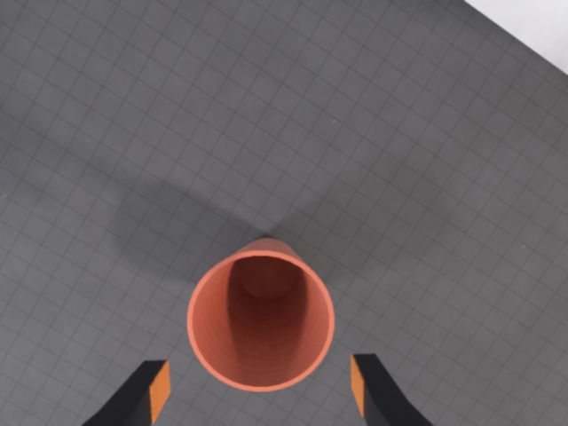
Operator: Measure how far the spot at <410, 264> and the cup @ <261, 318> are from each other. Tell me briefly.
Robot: Around 15.8 centimetres, point to point.
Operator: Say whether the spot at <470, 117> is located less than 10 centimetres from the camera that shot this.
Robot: No.
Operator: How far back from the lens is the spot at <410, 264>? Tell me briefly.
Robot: 30.0 centimetres from the camera.
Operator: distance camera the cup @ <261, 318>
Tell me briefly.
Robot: 26.2 centimetres from the camera.
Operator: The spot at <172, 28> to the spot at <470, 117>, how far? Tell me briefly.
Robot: I get 29.3 centimetres.
